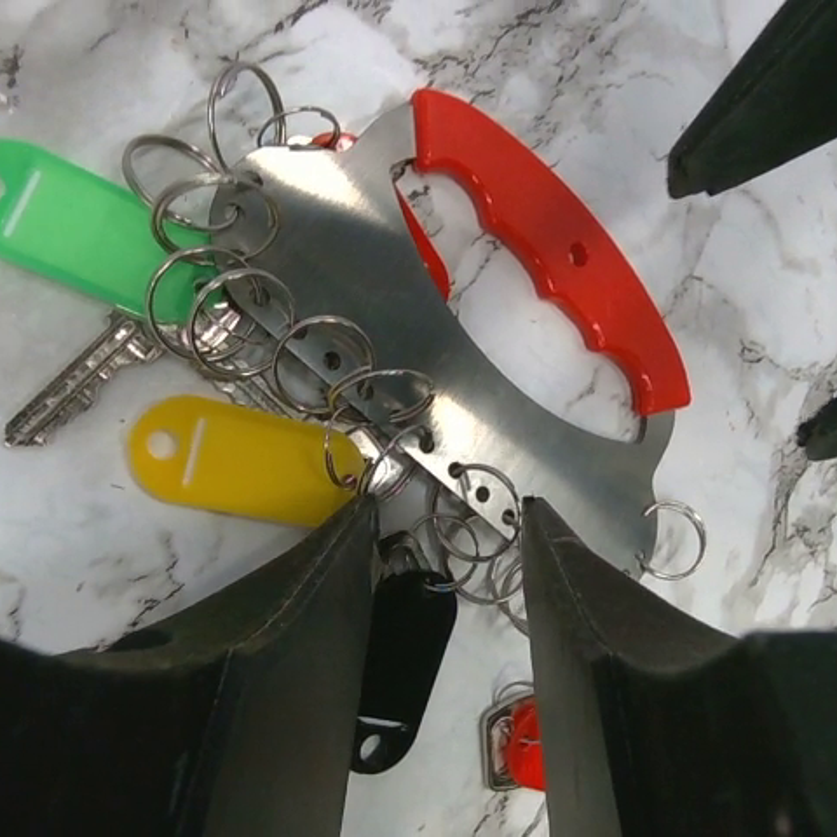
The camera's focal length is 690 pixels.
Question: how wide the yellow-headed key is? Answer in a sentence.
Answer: The width across the yellow-headed key works out to 0.022 metres.

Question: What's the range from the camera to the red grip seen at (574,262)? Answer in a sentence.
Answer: By my estimate, the red grip seen at (574,262) is 0.192 metres from the camera.

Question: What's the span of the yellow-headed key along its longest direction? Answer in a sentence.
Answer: The length of the yellow-headed key is about 0.041 metres.

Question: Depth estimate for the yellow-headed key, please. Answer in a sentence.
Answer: In camera coordinates, the yellow-headed key has a depth of 0.141 metres.

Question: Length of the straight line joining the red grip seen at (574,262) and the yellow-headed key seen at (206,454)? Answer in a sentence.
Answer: The direct distance between the red grip seen at (574,262) and the yellow-headed key seen at (206,454) works out to 0.111 metres.

